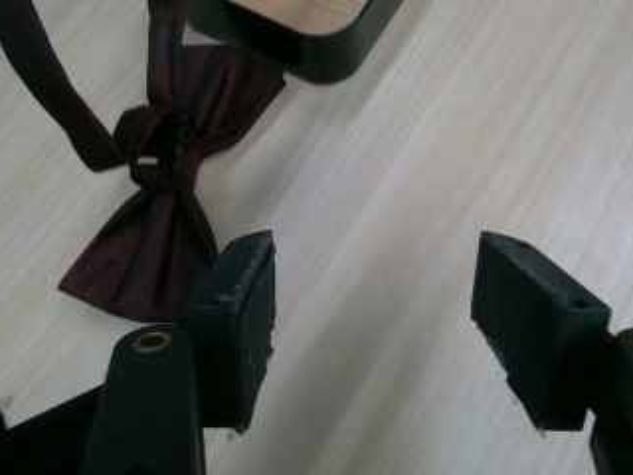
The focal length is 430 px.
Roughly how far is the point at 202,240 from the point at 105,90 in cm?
9.6

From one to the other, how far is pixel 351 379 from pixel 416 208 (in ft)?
0.23

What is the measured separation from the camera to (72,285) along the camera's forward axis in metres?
0.16

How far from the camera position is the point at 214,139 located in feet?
0.59

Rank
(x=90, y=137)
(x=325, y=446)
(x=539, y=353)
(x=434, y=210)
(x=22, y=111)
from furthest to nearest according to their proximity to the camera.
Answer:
1. (x=22, y=111)
2. (x=434, y=210)
3. (x=325, y=446)
4. (x=90, y=137)
5. (x=539, y=353)

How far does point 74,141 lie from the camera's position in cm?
12.2

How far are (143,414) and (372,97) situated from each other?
16.4cm

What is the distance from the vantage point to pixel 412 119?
183mm

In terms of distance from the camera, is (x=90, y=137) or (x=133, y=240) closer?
(x=90, y=137)

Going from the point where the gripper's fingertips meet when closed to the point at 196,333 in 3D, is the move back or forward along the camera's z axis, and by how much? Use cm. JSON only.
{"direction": "back", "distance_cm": 4.0}

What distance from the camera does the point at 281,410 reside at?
0.15 metres

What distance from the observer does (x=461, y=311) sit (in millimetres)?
158

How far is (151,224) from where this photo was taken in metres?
0.16

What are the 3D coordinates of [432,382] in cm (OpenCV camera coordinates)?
(4.2, 5.2, 15.2)

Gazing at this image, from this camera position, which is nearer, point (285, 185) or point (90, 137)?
point (90, 137)

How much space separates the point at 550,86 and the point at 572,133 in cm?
2.4

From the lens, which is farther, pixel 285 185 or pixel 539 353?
pixel 285 185

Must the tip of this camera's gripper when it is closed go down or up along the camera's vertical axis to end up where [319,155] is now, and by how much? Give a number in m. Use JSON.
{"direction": "up", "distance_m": 0.042}

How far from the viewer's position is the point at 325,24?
0.624 ft

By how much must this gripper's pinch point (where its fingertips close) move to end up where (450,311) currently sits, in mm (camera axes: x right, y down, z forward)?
(35, 20, 46)

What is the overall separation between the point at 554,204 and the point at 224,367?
0.15 meters

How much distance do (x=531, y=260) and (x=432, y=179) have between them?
0.314 feet

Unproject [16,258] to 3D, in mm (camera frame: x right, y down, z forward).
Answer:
(-124, 9, 183)

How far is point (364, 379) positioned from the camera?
0.509ft

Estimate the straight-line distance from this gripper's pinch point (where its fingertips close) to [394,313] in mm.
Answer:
54

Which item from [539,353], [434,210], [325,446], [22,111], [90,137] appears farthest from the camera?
[22,111]

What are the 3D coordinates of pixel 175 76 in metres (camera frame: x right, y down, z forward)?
(-0.051, -0.058, 0.157)
